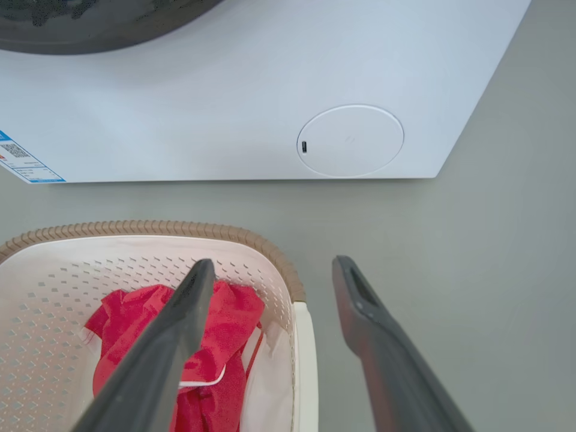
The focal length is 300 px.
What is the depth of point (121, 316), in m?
0.308
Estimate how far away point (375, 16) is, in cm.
17.1
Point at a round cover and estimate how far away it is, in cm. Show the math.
Pixel: (348, 141)
Edges: (297, 140), (403, 140)
Apparent size = 403 - 297 = 106 px
Physical size ≈ 9.6 cm
Depth = focal length × physical size / apparent size = 300 × 9.6 / 106 = 27.2 cm
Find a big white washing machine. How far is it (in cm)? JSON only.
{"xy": [213, 108], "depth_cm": 25.8}
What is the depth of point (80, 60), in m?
0.221
